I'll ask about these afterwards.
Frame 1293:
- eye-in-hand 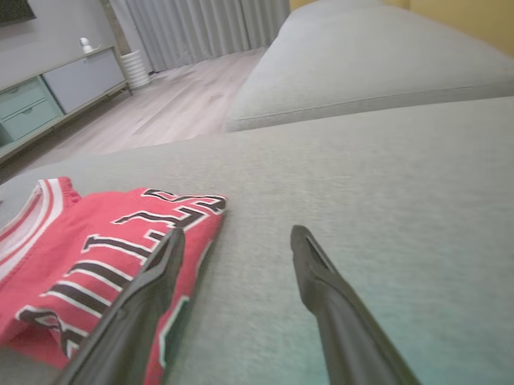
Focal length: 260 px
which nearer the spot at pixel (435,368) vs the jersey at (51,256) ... the spot at pixel (435,368)
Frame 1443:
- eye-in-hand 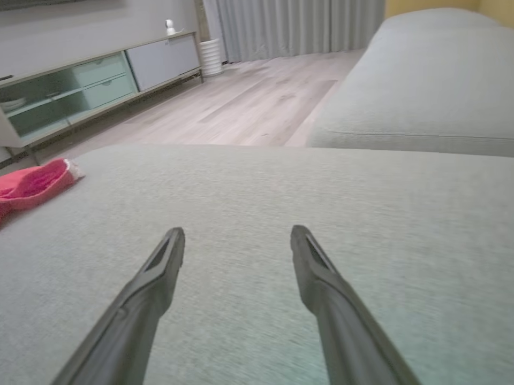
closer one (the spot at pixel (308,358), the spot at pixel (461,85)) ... the spot at pixel (308,358)
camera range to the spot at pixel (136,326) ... 2.5 inches
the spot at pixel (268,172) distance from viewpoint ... 11.9 inches
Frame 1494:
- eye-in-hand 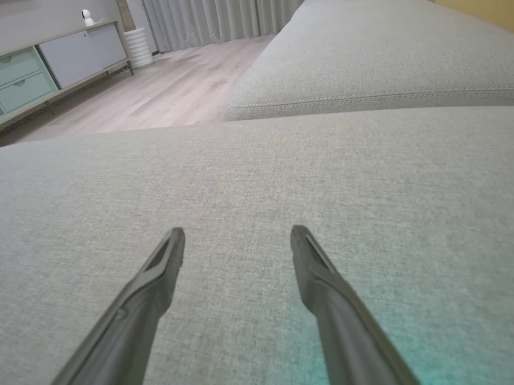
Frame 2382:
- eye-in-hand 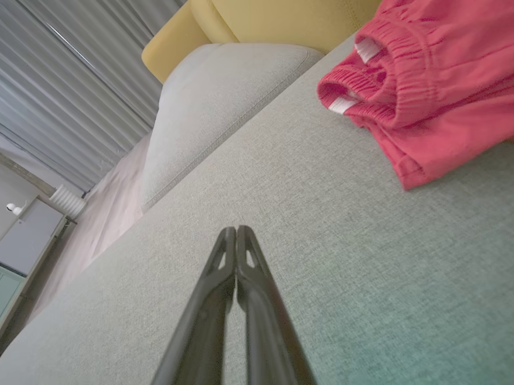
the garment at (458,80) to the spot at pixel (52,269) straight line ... 114.3 inches
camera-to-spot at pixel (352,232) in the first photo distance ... 6.8 inches
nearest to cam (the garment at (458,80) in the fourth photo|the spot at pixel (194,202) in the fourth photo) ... the garment at (458,80) in the fourth photo
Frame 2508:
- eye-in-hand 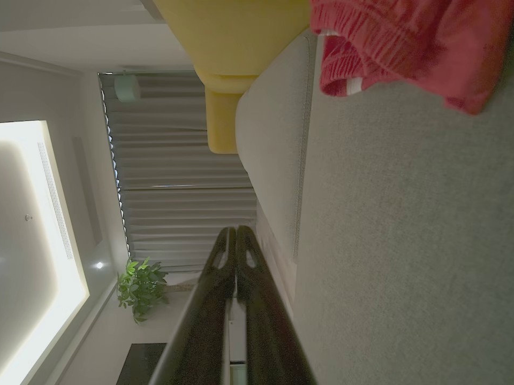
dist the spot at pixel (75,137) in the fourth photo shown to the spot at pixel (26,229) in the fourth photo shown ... 63.1 inches
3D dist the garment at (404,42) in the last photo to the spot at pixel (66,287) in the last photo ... 145.6 inches
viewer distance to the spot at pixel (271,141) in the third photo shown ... 9.0 inches
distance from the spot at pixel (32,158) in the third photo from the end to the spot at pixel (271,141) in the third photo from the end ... 11.6 inches
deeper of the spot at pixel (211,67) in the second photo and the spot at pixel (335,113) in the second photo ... the spot at pixel (211,67) in the second photo
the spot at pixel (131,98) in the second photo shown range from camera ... 83.6 inches
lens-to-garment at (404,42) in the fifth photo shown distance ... 4.9 inches
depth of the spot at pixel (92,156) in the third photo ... 10.6 inches
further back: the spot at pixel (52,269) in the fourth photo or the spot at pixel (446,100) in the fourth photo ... the spot at pixel (52,269) in the fourth photo
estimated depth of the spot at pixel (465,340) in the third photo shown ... 3.5 inches
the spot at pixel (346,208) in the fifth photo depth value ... 10.2 inches
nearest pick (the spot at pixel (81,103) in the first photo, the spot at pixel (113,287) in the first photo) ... the spot at pixel (113,287) in the first photo
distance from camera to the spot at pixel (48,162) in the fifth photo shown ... 98.0 inches
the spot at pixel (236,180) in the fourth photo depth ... 11.0 inches
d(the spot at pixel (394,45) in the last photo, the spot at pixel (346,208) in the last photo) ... 6.1 inches
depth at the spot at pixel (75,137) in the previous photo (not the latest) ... 130.1 inches
